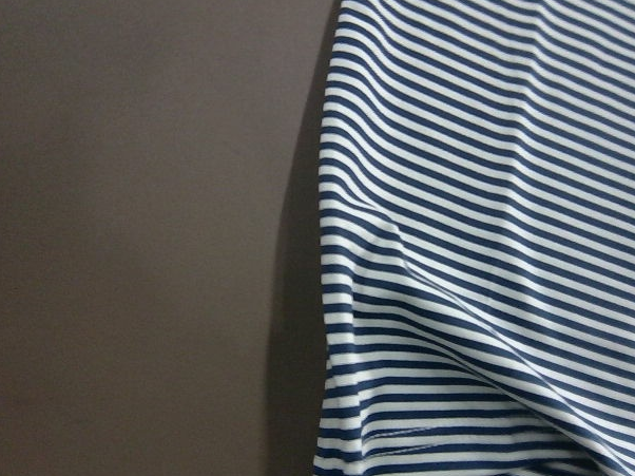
hey which is further back, pixel (274, 387) or pixel (419, 57) pixel (419, 57)
Tell me how far into the scene pixel (196, 115) sits, measured from the camera. Answer in m. Number only. 0.20
What's the distance from my viewpoint to pixel (281, 386), in m? Number only. 0.19
Between pixel (587, 149) and pixel (419, 57), what's the distance, in m? Number only. 0.10
what depth is pixel (538, 445) at
Answer in m. Number only. 0.20
Quick one: depth of pixel (587, 149), in m? Number only. 0.25
